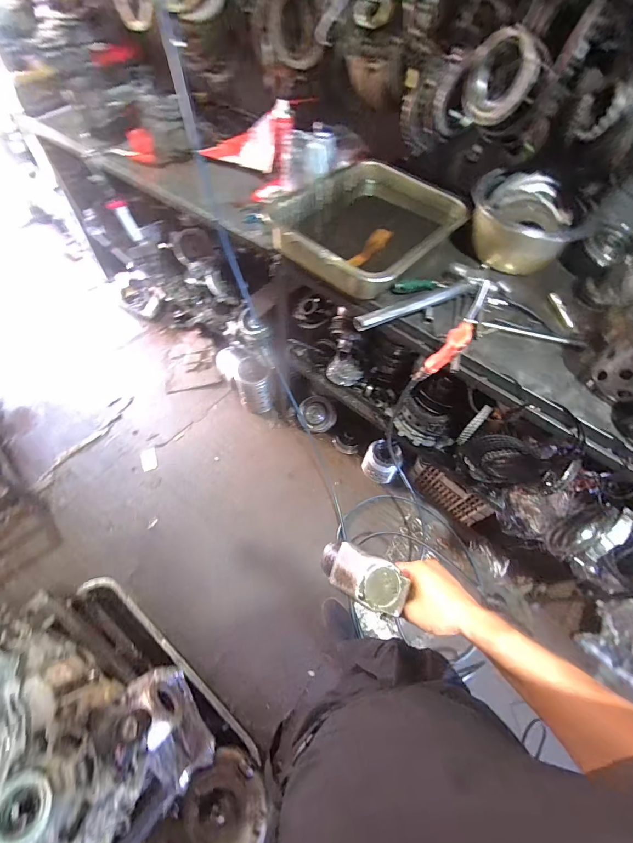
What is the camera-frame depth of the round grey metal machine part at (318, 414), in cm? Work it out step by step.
Edge pixels: (318, 394), (318, 434)
Real size across the view ≈ 17.8 cm
Size in pixels = 434 − 394 = 40 px
Focal length ≈ 350 px
Distance = focal length × real size ÷ size in pixels = 350 × 17.8 ÷ 40 = 155.8 cm
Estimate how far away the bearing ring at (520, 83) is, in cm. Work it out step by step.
Edge pixels: (518, 26), (487, 127)
Real size across the view ≈ 23.8 cm
Size in pixels = √((518 − 487)² + (127 − 26)²) = 106 px
Distance = focal length × real size ÷ size in pixels = 350 × 23.8 ÷ 106 = 78.6 cm
